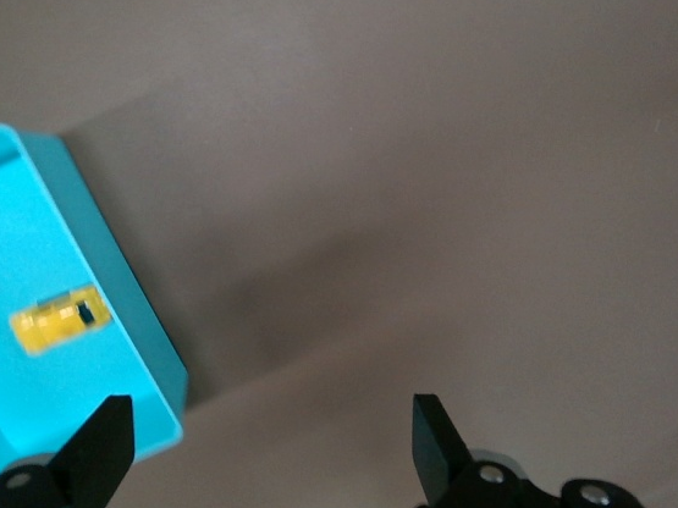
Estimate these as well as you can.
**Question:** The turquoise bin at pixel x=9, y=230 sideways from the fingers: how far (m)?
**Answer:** Left by 0.299 m.

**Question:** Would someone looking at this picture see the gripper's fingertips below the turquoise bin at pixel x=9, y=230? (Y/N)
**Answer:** Y.

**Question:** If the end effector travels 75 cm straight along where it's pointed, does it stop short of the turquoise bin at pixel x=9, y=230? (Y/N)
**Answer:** N.

